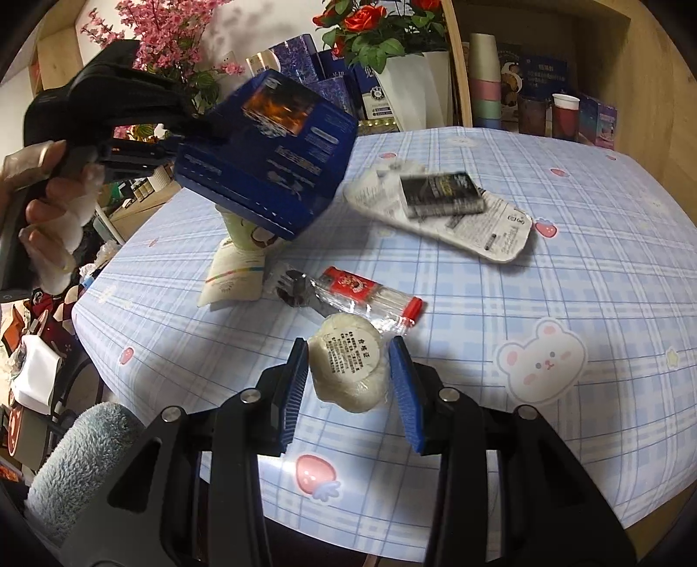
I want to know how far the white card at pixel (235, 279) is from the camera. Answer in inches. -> Maybe 9in.
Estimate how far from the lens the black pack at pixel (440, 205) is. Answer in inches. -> The black pack at pixel (440, 205) sits about 8in away.
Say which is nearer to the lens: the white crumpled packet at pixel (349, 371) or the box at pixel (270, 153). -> Looks like the white crumpled packet.
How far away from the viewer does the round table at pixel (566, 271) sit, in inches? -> Roughly 6in from the viewpoint.
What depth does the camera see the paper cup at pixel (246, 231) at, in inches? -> About 9in from the camera.
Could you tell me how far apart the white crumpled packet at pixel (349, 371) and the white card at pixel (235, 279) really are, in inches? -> 7in
